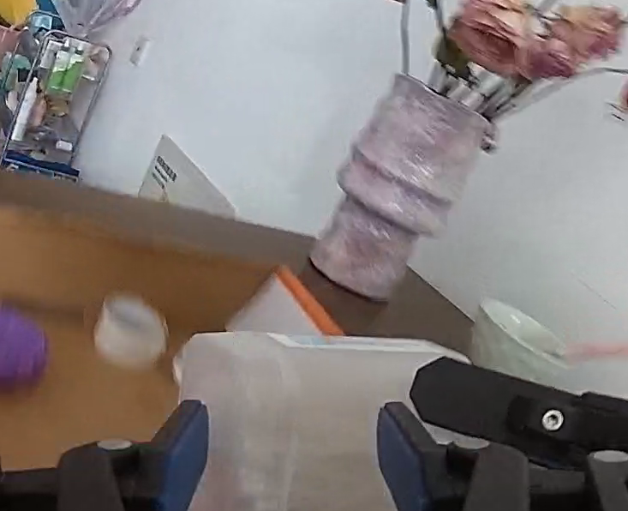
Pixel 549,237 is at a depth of 783 mm.
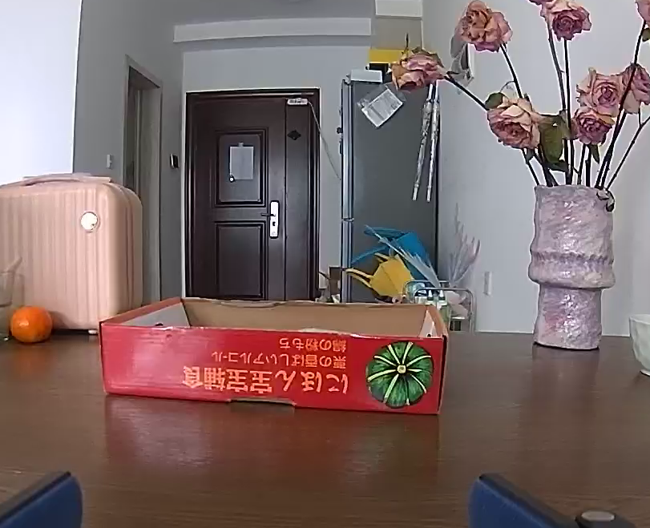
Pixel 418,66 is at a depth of 762 mm.
